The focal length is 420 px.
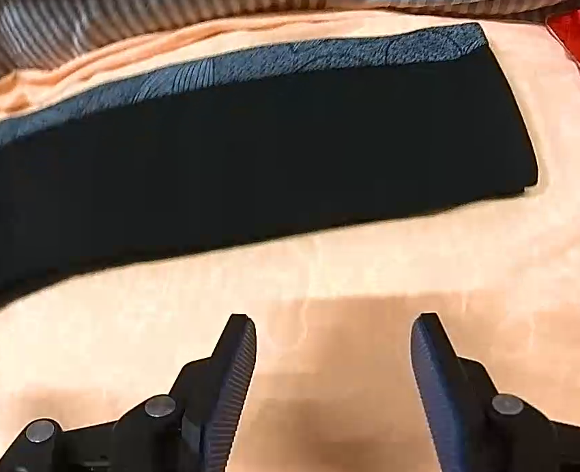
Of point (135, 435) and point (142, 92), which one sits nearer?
point (135, 435)

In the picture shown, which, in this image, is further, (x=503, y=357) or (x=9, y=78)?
(x=9, y=78)

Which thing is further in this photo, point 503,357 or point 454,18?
point 454,18

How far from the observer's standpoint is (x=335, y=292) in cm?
26.9

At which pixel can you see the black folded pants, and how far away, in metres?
[179,177], 0.303 metres

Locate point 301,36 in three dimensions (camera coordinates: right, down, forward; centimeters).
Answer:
(0.7, -17.1, 33.3)

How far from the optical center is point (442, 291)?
0.258 meters

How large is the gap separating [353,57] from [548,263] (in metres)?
0.209

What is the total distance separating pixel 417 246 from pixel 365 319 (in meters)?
0.060

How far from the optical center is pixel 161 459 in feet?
0.227

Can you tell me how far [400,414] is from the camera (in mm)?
236

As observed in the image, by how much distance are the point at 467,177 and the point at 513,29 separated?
171 millimetres

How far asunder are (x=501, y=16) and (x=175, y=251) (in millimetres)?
344

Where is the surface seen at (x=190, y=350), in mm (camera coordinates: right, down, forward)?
(-69, 79, 278)

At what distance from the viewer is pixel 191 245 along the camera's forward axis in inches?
11.51

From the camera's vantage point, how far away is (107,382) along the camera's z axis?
0.927 feet

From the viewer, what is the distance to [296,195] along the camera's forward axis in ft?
0.926

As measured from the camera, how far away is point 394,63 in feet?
0.958
